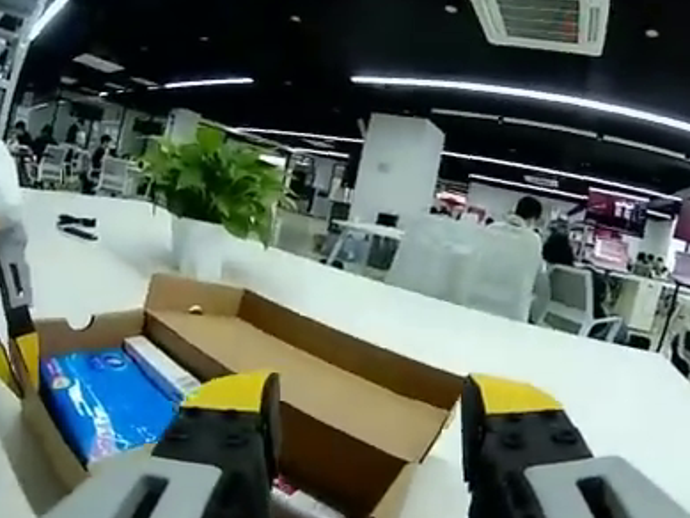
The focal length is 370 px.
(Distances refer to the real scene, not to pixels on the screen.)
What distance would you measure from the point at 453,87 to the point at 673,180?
3.430 metres

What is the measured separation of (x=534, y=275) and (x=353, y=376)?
898 mm

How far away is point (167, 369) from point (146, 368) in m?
0.025

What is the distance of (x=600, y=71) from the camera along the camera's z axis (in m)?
2.352

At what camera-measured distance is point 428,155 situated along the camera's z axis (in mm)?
4481

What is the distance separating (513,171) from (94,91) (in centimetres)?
615.9

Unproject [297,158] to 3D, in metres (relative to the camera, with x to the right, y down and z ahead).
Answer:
(-0.632, -1.303, 4.759)

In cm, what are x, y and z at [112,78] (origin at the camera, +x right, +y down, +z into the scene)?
(-352.1, -253.4, 430.7)

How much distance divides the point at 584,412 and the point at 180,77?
5653 mm

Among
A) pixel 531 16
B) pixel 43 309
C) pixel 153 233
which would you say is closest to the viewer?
pixel 43 309

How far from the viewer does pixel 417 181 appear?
14.848 ft

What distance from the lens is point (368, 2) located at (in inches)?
98.78

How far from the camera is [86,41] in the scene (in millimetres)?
3723

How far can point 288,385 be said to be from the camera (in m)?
0.295

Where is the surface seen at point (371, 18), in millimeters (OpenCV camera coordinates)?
(219, -2051, 2733)

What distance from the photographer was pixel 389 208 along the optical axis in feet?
15.153

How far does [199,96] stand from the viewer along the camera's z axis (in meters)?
4.791

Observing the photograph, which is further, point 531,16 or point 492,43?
point 492,43

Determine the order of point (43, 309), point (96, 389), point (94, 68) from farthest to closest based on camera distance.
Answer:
point (94, 68) > point (43, 309) > point (96, 389)

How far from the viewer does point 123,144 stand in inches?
182.92

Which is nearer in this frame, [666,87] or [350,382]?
[350,382]

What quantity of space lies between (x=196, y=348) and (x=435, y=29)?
3.207 metres

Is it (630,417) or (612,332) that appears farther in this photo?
(612,332)
